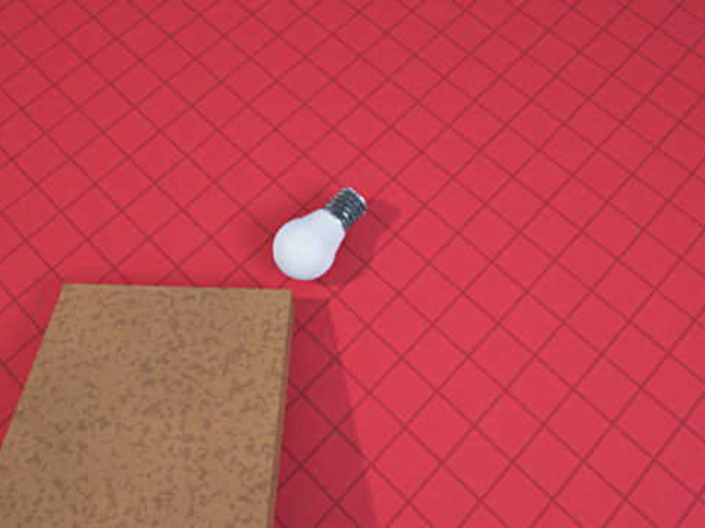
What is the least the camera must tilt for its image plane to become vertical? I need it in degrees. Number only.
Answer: 71
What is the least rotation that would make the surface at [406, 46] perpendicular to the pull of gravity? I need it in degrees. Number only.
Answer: 0
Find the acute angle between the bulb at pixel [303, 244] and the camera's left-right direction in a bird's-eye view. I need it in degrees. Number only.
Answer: 47
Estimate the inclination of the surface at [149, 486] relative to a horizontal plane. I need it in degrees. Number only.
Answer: 16
